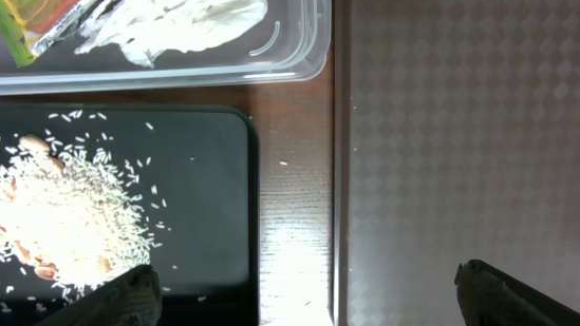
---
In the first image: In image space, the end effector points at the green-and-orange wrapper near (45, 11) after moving up.
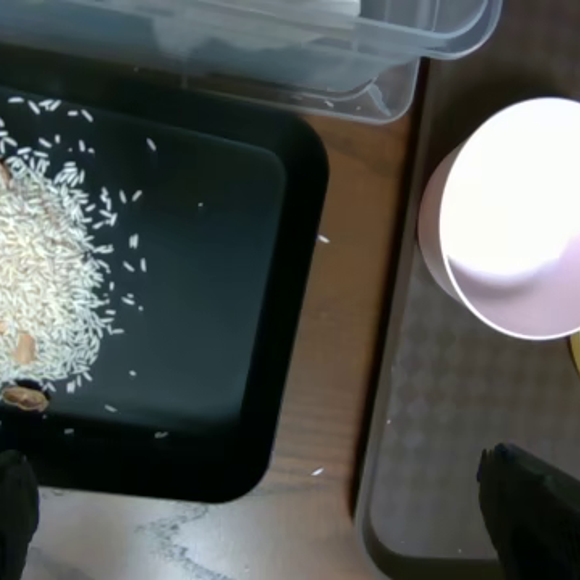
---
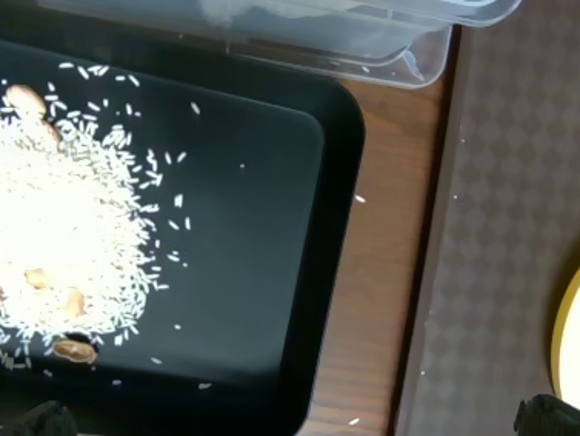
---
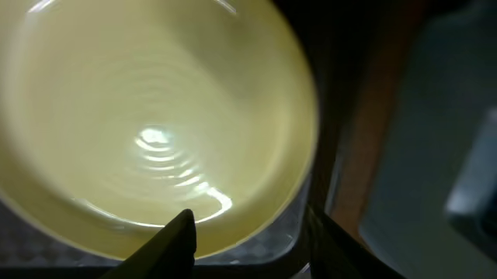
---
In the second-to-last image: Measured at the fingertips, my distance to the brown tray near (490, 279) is 24.5 centimetres.
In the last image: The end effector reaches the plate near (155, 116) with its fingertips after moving 5.6 centimetres left, 1.9 centimetres up and 7.4 centimetres forward.
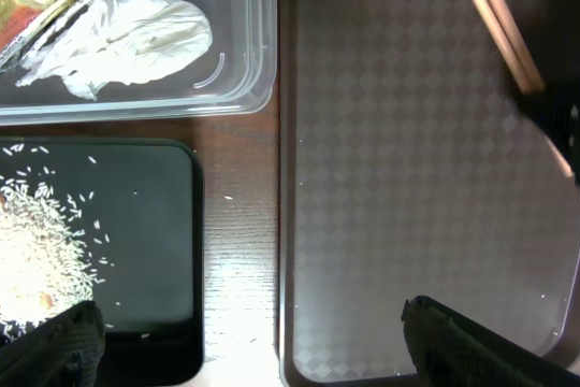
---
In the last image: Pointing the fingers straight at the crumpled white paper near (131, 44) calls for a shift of 7.3 centimetres left and 6.1 centimetres up.
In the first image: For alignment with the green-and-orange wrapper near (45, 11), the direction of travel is left.
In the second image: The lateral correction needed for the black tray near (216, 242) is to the left.
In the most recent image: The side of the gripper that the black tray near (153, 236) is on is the left.
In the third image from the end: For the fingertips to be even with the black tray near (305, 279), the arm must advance 17.6 centimetres.
